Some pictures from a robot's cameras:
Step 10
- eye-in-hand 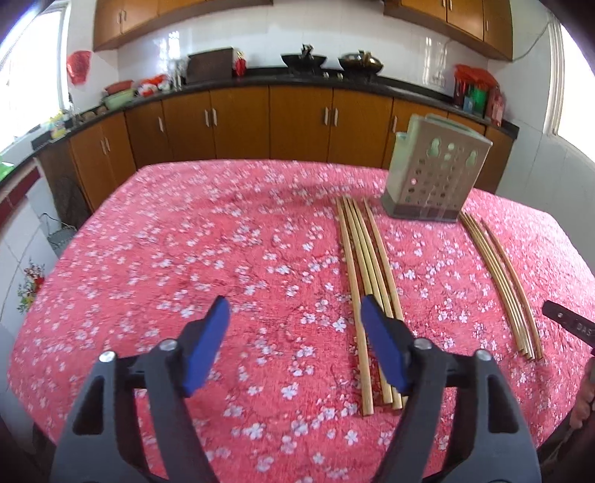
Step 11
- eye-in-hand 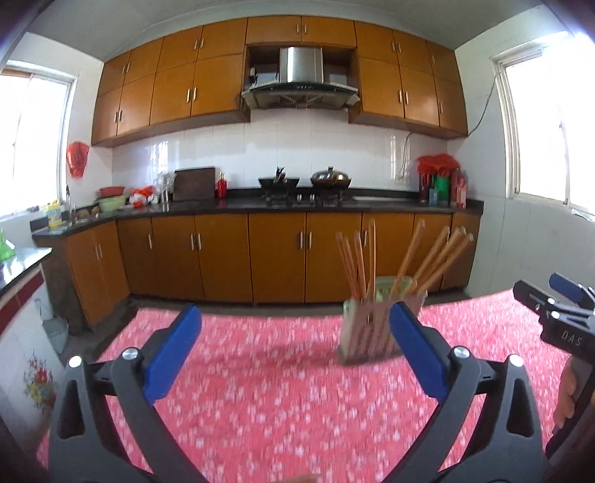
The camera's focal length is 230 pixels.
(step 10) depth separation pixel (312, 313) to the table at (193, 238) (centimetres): 6.3
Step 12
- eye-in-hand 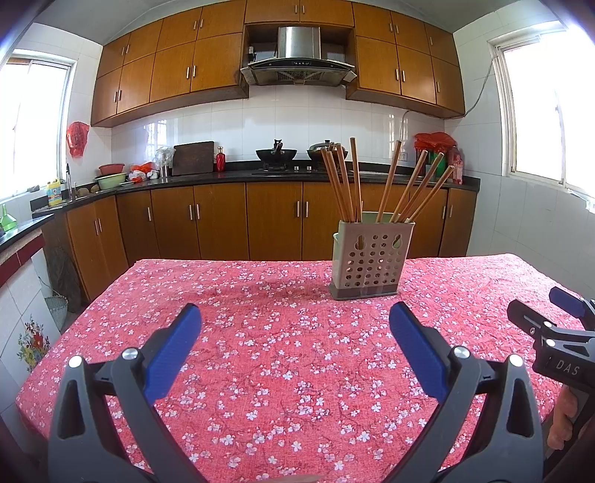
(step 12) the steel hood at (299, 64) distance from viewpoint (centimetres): 131.6
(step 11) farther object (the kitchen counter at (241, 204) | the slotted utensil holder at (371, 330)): kitchen counter
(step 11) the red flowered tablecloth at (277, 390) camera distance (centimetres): 31.2
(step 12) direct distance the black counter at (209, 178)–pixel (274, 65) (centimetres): 99.5
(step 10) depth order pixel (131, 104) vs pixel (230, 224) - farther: pixel (131, 104)
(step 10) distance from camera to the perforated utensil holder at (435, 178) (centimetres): 25.5
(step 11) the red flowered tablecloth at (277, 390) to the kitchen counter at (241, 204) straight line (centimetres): 143.3
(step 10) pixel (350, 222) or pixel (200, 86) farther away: pixel (200, 86)
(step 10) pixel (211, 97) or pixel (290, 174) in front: pixel (290, 174)
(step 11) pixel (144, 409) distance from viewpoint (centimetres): 4.1
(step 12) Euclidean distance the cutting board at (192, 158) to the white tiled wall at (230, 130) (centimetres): 44.1
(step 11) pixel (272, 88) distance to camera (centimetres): 138.7
